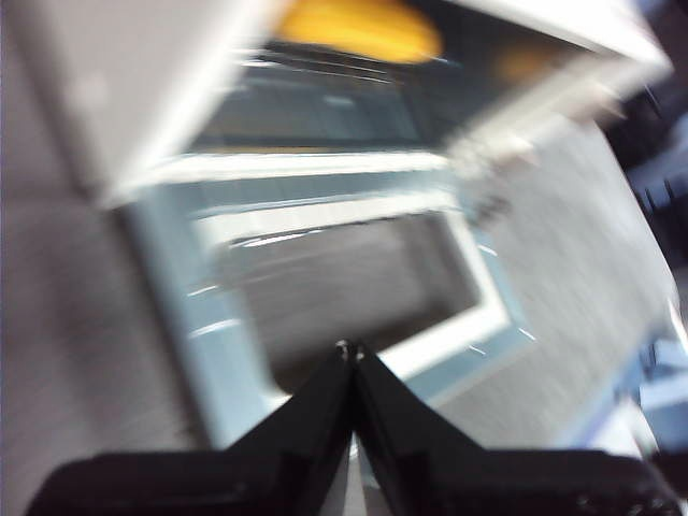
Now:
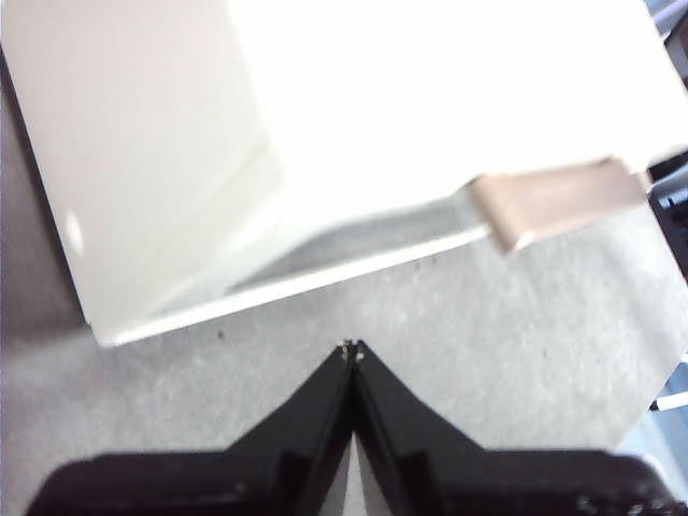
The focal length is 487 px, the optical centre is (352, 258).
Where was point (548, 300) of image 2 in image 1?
[530, 249]
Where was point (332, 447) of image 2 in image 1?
on the gripper
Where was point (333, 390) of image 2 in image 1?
on the gripper
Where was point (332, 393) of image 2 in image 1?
on the gripper
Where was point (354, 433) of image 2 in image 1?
on the gripper
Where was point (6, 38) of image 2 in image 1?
out of view
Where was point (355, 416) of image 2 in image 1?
on the gripper
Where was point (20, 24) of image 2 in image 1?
out of view
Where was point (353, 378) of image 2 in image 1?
on the gripper
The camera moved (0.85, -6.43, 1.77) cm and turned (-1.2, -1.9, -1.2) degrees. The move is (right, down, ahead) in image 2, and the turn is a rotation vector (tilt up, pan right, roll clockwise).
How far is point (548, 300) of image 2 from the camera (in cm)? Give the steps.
Match in image 1: (530, 249)
Lens distortion: small
With the camera's turn undone = (530, 249) rotated by (1.2, 1.9, 1.2) degrees = (549, 243)
Shift in y = 243 - 300 = -57 px
Pixels from centre = 243 - 258 = -15 px
Depth = (focal length × move down - pixels from centre × move ahead) / shift = (487 × (-6.43) - (-15) × 1.77) / (-57) = (-3131.41 - (-26.55)) / (-57) = -3104.86 / (-57) = 54.5 cm
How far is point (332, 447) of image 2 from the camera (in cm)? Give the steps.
Match in image 1: it moves with the camera, so can't triangulate
Depth by eye ≈ 9.1 cm
